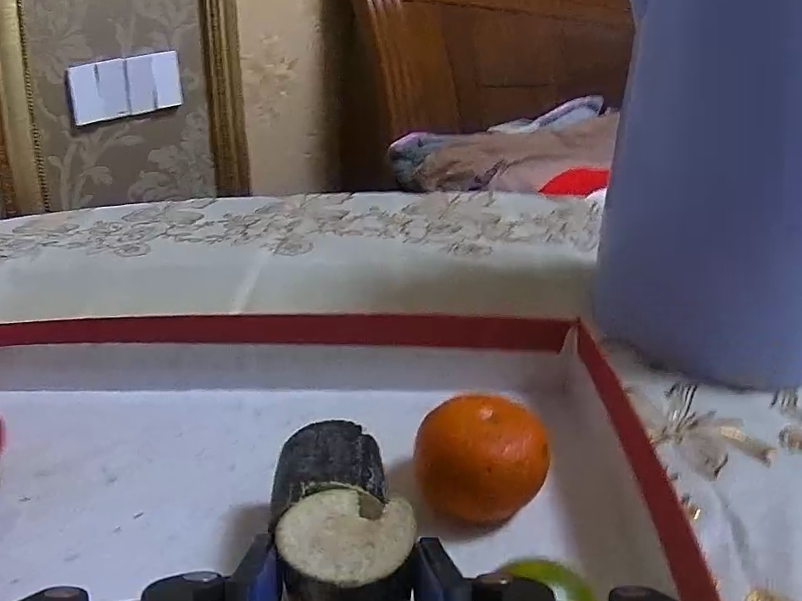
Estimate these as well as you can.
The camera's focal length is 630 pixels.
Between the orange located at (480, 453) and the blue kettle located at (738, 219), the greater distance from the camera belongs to the blue kettle.
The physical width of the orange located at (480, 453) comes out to 4.3 cm.
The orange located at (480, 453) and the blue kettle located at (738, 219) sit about 17.7 cm from each other.
